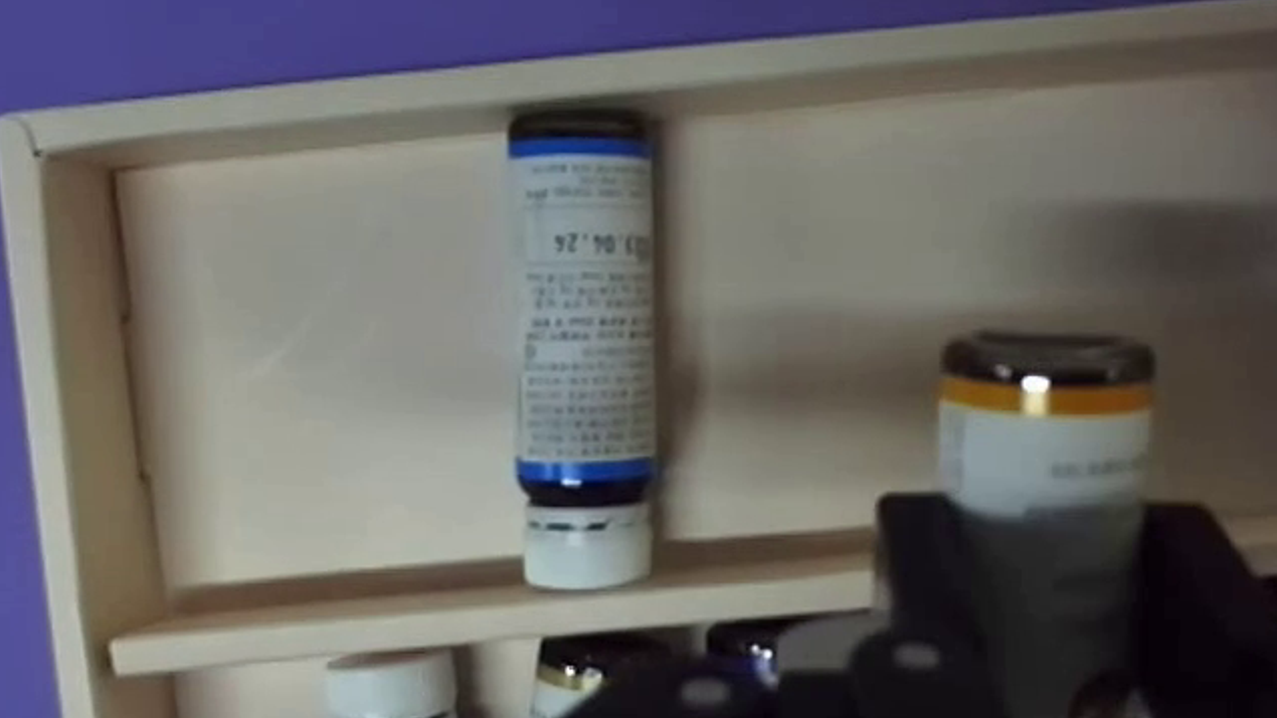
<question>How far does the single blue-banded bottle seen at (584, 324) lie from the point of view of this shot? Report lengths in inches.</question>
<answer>9.4 in</answer>
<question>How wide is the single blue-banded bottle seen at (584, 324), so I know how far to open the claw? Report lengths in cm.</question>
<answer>2.2 cm</answer>
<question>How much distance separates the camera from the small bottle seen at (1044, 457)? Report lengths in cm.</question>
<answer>16.1 cm</answer>
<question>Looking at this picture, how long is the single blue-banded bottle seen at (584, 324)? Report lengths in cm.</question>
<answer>7.8 cm</answer>
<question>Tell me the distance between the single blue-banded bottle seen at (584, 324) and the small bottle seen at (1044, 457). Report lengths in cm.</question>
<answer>10.1 cm</answer>
